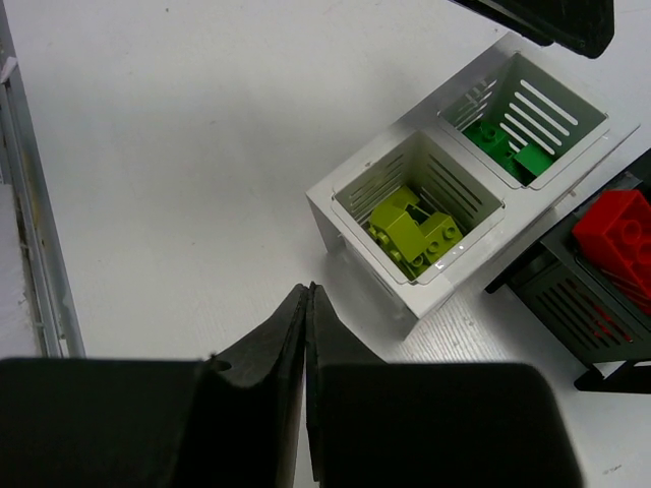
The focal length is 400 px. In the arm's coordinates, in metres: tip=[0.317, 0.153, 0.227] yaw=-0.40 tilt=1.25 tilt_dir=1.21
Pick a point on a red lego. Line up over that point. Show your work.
Red lego: at (613, 233)
Where the gripper would land: (344, 355)
Offset right in the picture ≈ 0.152 m
Offset up in the picture ≈ 0.046 m
Picture right, in the arm's axes = (cos(yaw), sin(yaw)) = (cos(-0.40), sin(-0.40)) = (0.921, -0.389)
Picture up, in the arm's axes = (-sin(yaw), cos(yaw)) = (0.389, 0.921)
Move = offset right * picture right + offset up * picture up = 0.152 * (0.921, -0.389) + 0.046 * (0.389, 0.921) = (0.158, -0.017) m
Goal = tip + move = (0.317, 0.153) + (0.158, -0.017) = (0.475, 0.136) m
Distance to move = sqrt(0.158^2 + (-0.017)^2) = 0.159 m
Already lined up (within 0.02 m)? 0.159 >= 0.02, so no
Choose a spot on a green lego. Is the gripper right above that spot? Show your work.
Green lego: at (414, 238)
Where the gripper would land: (344, 355)
Offset right in the picture ≈ 0.054 m
Offset up in the picture ≈ 0.065 m
Picture right, in the arm's axes = (cos(yaw), sin(yaw)) = (cos(-0.40), sin(-0.40)) = (0.921, -0.389)
Picture up, in the arm's axes = (-sin(yaw), cos(yaw)) = (0.389, 0.921)
Move = offset right * picture right + offset up * picture up = 0.054 * (0.921, -0.389) + 0.065 * (0.389, 0.921) = (0.075, 0.039) m
Goal = tip + move = (0.317, 0.153) + (0.075, 0.039) = (0.392, 0.192) m
Distance to move = sqrt(0.075^2 + 0.039^2) = 0.085 m
Lined up (within 0.02 m)? 0.085 >= 0.02, so no
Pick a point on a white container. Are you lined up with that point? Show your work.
White container: at (512, 86)
Where the gripper would land: (344, 355)
Offset right in the picture ≈ 0.134 m
Offset up in the picture ≈ 0.184 m
Picture right, in the arm's axes = (cos(yaw), sin(yaw)) = (cos(-0.40), sin(-0.40)) = (0.921, -0.389)
Picture up, in the arm's axes = (-sin(yaw), cos(yaw)) = (0.389, 0.921)
Move = offset right * picture right + offset up * picture up = 0.134 * (0.921, -0.389) + 0.184 * (0.389, 0.921) = (0.195, 0.117) m
Goal = tip + move = (0.317, 0.153) + (0.195, 0.117) = (0.512, 0.270) m
Distance to move = sqrt(0.195^2 + 0.117^2) = 0.227 m
Lined up (within 0.02 m)? 0.227 >= 0.02, so no
